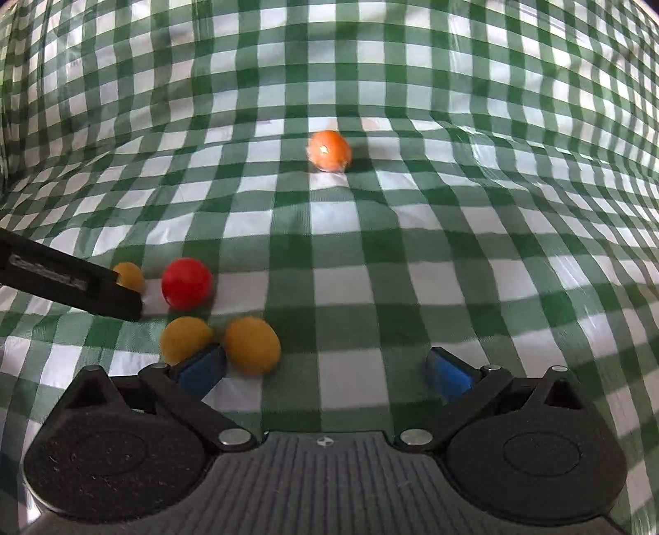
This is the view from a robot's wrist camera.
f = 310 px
The distance between the lens and the shiny orange fruit @ (330, 150) is 25 centimetres.
The nearer to the camera, of the smooth red ball-shaped fruit @ (186, 283) and the spot at pixel (328, 69), is the smooth red ball-shaped fruit @ (186, 283).
In camera coordinates, the spot at pixel (460, 305) has a depth of 17 centimetres.
As the crow flies, the smooth red ball-shaped fruit @ (186, 283) to the shiny orange fruit @ (330, 150) is 17 centimetres.
Taking depth into account, the spot at pixel (308, 310) and the spot at pixel (460, 305) are 9 centimetres apart.
From the look of it, the spot at pixel (545, 397) is 6 centimetres from the camera.
The direct distance between the spot at pixel (373, 389) and the spot at pixel (545, 397) works out to 9 centimetres.
